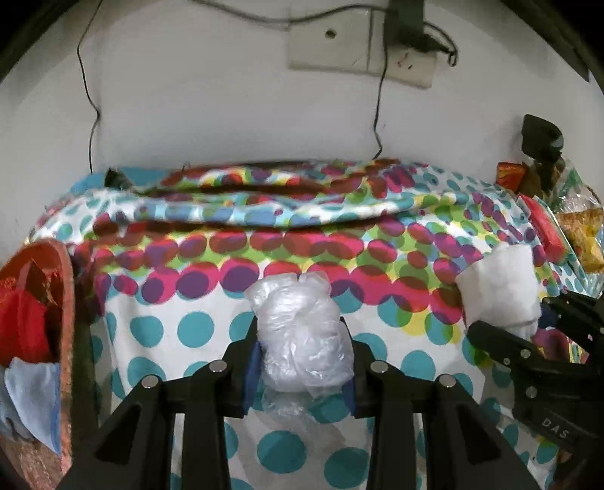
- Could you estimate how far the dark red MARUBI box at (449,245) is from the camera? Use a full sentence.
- This image doesn't seem to have a dark red MARUBI box in it.
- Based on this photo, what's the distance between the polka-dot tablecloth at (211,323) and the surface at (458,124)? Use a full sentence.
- The vector from the polka-dot tablecloth at (211,323) to the surface at (458,124) has a length of 37.1 cm.
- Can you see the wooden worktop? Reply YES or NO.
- NO
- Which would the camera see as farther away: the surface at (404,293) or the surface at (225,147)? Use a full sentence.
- Of the pair the surface at (404,293) and the surface at (225,147), the one farther out is the surface at (225,147).
